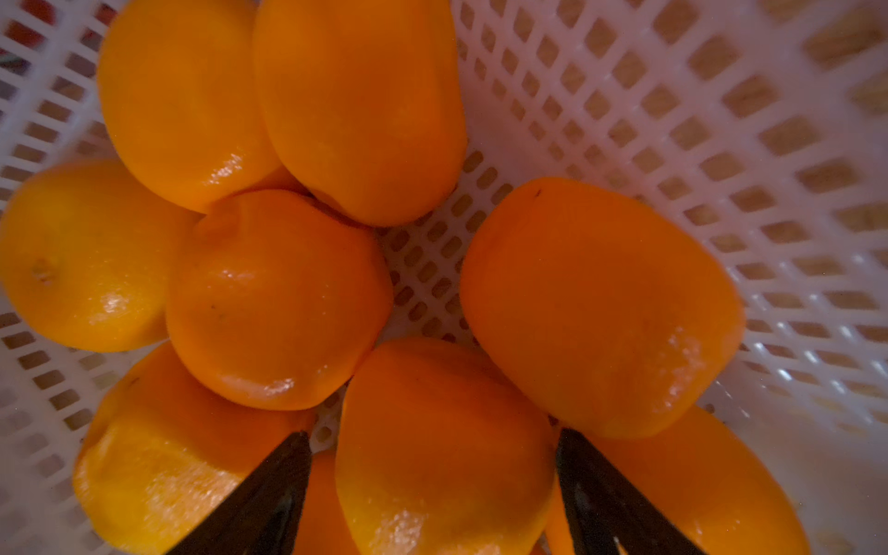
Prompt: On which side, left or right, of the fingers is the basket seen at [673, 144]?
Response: right

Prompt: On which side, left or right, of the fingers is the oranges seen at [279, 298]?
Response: left

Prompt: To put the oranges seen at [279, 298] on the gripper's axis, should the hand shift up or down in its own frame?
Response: up

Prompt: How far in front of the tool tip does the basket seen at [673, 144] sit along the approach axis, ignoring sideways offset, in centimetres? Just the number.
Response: 1.5

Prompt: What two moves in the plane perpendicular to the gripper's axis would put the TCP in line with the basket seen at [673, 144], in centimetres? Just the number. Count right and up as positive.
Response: (5.5, 8.0)

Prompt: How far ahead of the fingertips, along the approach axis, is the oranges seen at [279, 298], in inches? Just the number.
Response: 0.8

